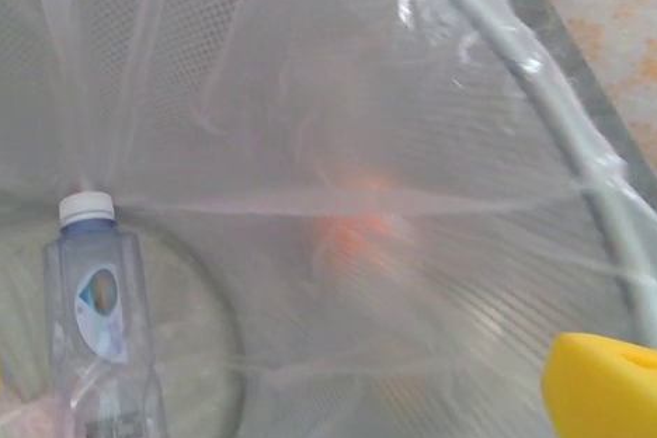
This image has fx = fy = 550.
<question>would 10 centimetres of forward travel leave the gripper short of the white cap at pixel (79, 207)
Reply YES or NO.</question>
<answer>YES</answer>
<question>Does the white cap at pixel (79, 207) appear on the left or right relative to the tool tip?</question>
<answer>Left</answer>
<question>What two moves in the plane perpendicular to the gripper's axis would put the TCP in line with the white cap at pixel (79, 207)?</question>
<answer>Left 11.4 centimetres, down 10.2 centimetres</answer>
